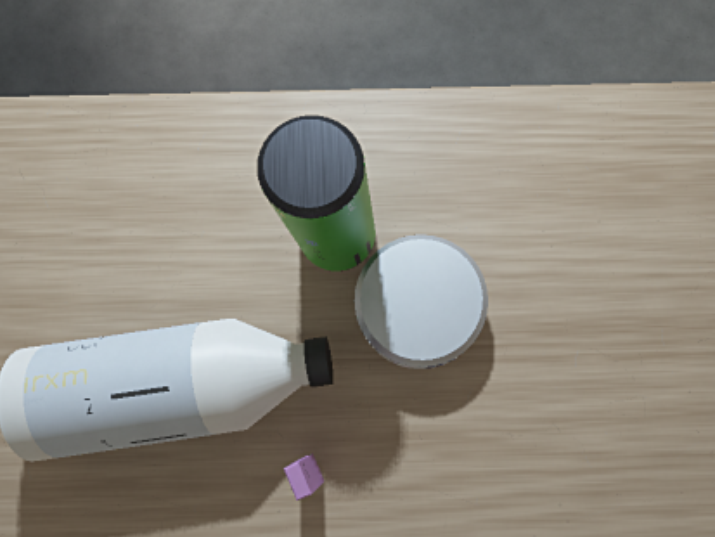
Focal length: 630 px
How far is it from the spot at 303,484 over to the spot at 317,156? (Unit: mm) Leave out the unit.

180

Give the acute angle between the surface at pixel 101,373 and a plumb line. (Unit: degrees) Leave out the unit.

75

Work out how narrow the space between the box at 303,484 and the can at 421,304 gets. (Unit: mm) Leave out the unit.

78

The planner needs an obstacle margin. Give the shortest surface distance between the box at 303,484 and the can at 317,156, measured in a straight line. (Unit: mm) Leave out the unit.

122

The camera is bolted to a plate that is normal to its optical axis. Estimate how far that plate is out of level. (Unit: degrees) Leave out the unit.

13

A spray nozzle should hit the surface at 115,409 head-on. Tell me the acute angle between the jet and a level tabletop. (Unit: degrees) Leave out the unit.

68

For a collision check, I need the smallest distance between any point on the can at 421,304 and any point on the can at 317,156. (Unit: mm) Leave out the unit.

7

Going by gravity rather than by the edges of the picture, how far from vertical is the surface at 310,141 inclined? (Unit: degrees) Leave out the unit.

90

